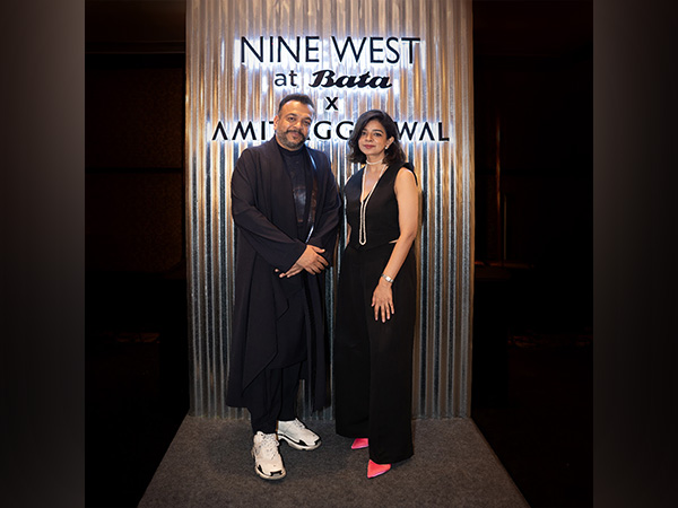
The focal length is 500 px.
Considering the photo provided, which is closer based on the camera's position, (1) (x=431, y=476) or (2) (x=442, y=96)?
(1) (x=431, y=476)

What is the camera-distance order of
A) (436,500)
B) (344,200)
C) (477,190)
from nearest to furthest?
(436,500), (344,200), (477,190)

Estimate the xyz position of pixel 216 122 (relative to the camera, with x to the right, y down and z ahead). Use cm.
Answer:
(-71, -77, 288)

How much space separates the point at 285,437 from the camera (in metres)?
2.68

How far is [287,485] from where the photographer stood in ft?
7.44

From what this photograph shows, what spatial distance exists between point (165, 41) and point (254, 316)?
358 cm

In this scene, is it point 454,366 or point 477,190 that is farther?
point 477,190

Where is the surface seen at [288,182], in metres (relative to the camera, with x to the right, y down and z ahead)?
(-0.25, -0.36, 2.50)

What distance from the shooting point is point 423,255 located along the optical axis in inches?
117

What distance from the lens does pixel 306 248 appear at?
2402 mm

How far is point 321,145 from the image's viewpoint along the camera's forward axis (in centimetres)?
291

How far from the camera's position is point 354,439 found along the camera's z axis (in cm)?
274

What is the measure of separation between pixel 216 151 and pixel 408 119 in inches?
44.9

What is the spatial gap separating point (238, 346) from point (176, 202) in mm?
3041

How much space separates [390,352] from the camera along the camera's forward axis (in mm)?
2381

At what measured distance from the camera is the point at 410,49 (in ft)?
9.50

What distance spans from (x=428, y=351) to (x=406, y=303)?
2.35 ft

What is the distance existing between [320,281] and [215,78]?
1.34m

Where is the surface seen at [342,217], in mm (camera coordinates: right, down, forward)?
(23, -212, 2863)

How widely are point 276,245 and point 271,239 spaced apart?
34mm

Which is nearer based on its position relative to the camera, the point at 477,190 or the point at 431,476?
the point at 431,476

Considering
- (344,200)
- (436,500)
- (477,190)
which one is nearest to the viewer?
(436,500)

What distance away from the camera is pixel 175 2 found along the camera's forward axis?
408cm
